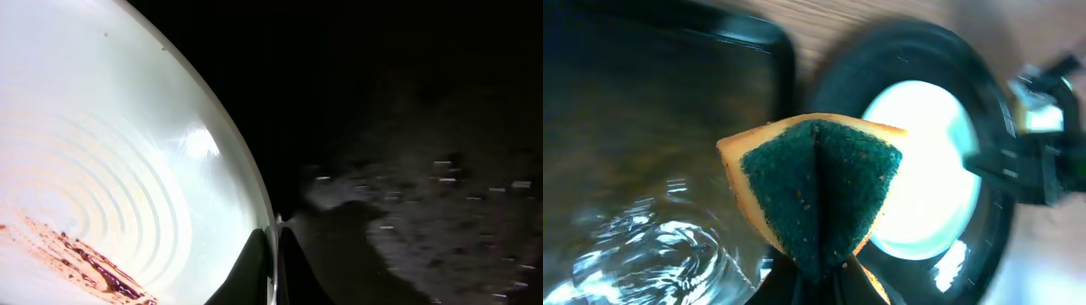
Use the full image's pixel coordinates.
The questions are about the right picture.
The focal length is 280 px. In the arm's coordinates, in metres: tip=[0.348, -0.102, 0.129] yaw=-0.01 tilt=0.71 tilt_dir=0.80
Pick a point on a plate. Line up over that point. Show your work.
Plate: at (925, 170)
Where the gripper would land: (725, 201)
Offset right in the picture ≈ 0.226 m
Offset up in the picture ≈ 0.022 m
Picture right, in the arm's axes = (cos(yaw), sin(yaw)) = (cos(-0.01), sin(-0.01)) = (1.000, -0.010)
Picture up, in the arm's axes = (-sin(yaw), cos(yaw)) = (0.010, 1.000)
Move = offset right × picture right + offset up × picture up = 0.226 × (1.000, -0.010) + 0.022 × (0.010, 1.000) = (0.226, 0.020) m
New position = tip + move = (0.348, -0.102) + (0.226, 0.020) = (0.574, -0.082) m
Distance to move = √(0.226² + 0.020²) = 0.227 m
Lined up before the move (within 0.02 m)? 0.227 ≥ 0.02, so no
